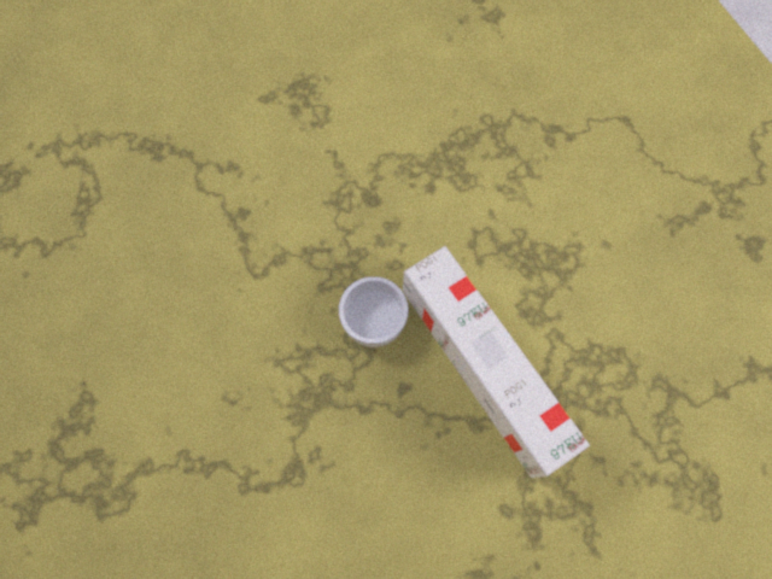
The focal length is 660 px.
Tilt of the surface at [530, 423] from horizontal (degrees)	0
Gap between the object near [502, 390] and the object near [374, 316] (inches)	0.2
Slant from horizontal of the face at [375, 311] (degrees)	0
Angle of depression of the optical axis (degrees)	73
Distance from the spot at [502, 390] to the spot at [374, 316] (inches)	4.2
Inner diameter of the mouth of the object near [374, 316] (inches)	1.6
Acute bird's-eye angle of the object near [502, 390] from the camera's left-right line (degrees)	57
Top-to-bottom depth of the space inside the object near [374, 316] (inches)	0.7
